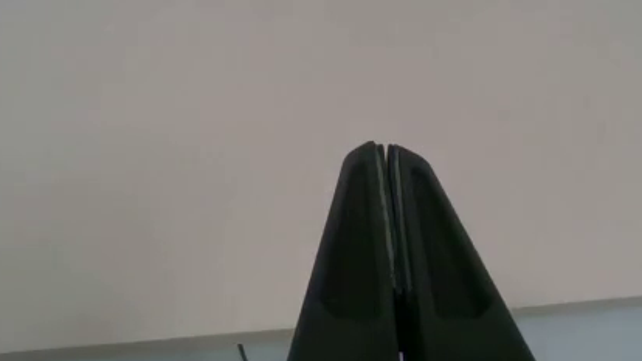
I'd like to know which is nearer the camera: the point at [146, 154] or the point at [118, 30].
point at [146, 154]

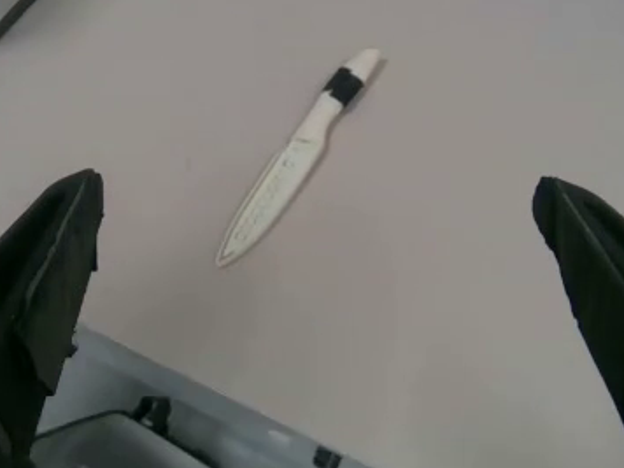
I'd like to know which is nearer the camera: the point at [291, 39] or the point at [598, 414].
point at [598, 414]

